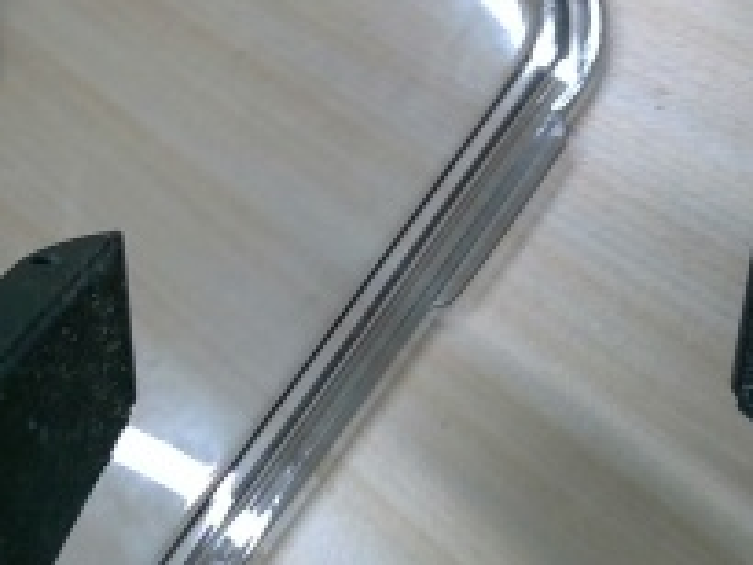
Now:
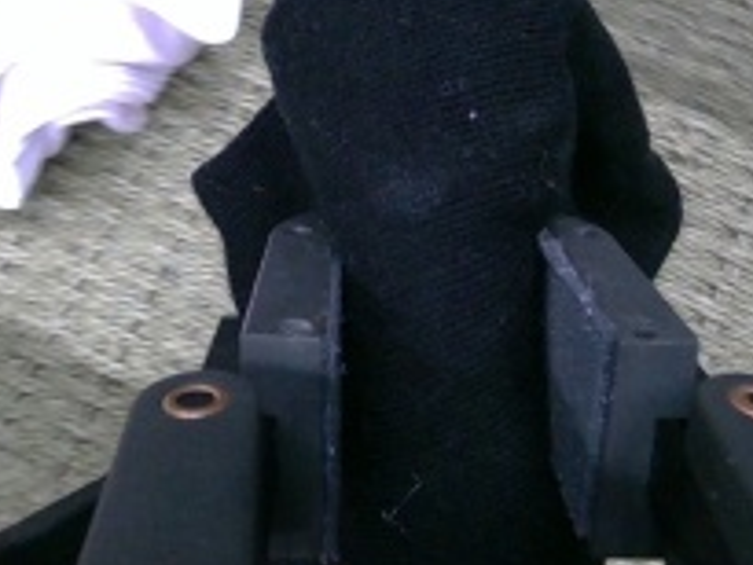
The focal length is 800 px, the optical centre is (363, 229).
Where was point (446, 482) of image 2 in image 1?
moved
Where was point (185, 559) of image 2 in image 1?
on the gripper
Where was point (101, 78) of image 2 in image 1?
out of view
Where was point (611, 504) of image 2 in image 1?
on the gripper
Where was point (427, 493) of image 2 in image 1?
moved
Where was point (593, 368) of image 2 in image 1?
on the gripper
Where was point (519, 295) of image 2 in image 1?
moved
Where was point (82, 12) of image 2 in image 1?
out of view
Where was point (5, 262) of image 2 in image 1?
out of view
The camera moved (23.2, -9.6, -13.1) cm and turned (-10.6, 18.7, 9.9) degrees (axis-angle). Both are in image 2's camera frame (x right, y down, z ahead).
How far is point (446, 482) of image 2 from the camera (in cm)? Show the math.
Match in image 1: it moved, so can't triangulate
Depth by eye ≈ 9.2 cm
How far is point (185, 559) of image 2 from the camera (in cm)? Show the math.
Match in image 1: it moves with the camera, so can't triangulate
Depth by eye ≈ 5.4 cm
